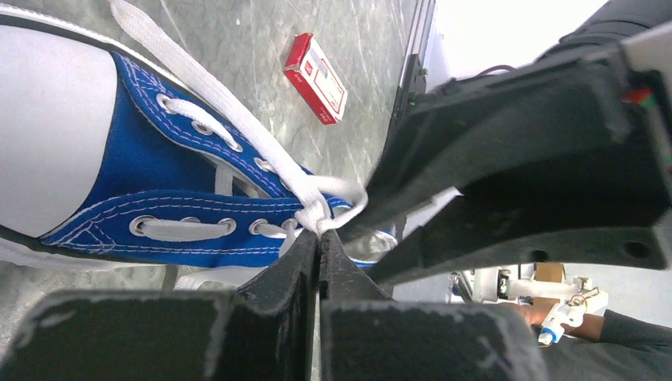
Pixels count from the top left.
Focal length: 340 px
Locate the packet and estimate the distance from the camera (inches). Don't guess: give "N/A" if it isn't shown. Answer: (317, 78), 10.9 inches
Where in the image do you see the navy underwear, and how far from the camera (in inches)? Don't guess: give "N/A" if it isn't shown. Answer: N/A
Compute the depth of pixel (629, 177) in camera coordinates. Measure in inches. Answer: Its depth is about 4.6 inches.
At what distance from the camera does pixel (618, 252) appear, in inches? Answer: It's about 4.9 inches away.
